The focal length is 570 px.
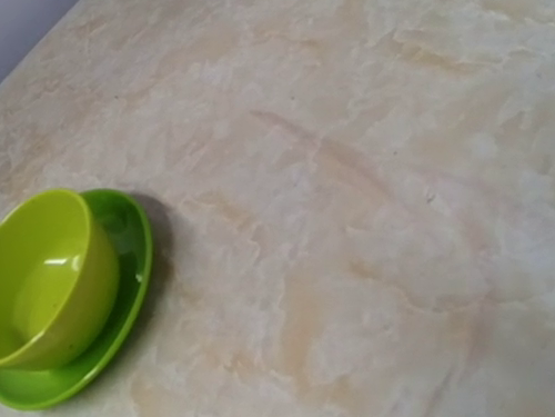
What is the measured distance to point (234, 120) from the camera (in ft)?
1.209

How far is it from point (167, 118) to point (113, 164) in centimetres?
5.3

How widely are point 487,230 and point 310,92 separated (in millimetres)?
151

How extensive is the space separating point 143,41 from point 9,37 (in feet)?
0.896

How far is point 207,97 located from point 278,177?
4.33 inches

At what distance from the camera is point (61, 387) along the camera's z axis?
298 mm

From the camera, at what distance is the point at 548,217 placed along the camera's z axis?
23.3cm

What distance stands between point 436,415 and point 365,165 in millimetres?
134

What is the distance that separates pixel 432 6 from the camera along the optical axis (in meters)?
0.337

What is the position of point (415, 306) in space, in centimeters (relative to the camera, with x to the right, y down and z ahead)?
(6.0, 4.2, 24.2)

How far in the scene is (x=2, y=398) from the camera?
30.5cm

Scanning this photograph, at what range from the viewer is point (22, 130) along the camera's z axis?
525 millimetres

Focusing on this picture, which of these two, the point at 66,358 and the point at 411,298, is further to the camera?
the point at 66,358

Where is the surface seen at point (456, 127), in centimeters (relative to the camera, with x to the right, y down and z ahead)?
(9.2, -4.1, 28.1)

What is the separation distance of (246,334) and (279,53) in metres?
0.202

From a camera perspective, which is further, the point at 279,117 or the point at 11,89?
the point at 11,89

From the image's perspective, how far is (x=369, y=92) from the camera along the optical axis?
1.060 ft

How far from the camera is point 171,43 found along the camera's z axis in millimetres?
467

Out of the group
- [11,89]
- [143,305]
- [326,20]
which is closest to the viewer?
[143,305]

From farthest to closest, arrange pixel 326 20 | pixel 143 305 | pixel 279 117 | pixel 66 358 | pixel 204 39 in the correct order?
pixel 204 39 > pixel 326 20 > pixel 279 117 > pixel 143 305 > pixel 66 358

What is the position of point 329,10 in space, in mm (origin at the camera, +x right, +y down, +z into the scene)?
(37, -139, 385)

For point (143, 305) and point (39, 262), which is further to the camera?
point (39, 262)

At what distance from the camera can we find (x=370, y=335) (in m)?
0.245
